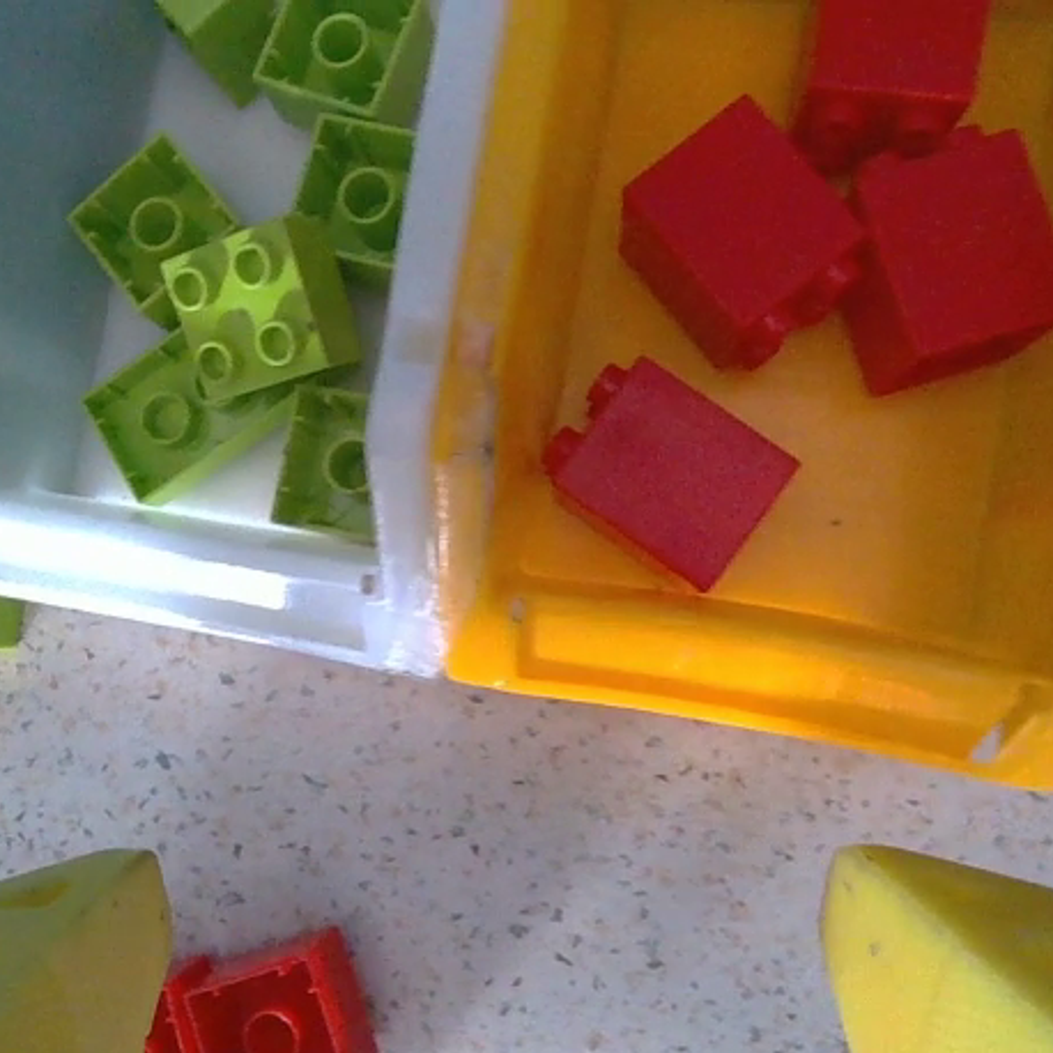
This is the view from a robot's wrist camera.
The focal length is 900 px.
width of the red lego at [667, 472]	0.04 m
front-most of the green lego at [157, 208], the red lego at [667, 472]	The red lego
